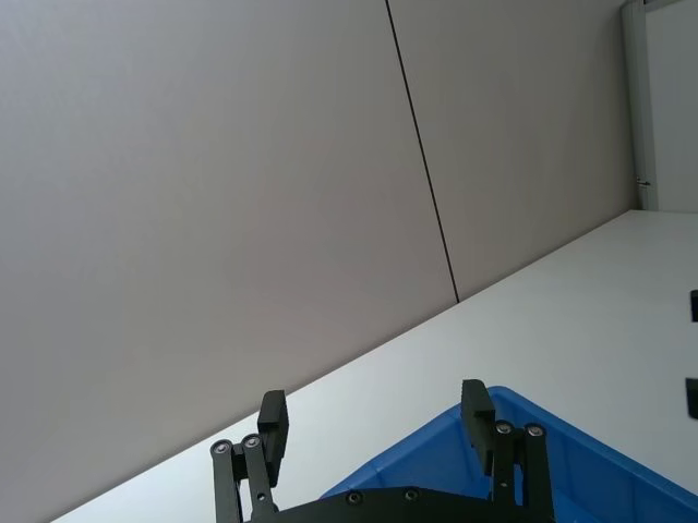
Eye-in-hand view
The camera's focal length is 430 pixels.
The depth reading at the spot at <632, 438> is 35.5 centimetres.
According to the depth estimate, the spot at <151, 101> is 43.9 centimetres from the camera.
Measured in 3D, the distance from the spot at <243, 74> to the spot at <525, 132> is 43.0 centimetres.
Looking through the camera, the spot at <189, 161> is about 46.2 centimetres away.
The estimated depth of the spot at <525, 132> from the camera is 66.0 centimetres.
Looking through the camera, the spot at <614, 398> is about 39.9 centimetres away.
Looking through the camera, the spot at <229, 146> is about 47.9 centimetres away.
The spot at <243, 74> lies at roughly 47.6 centimetres from the camera.
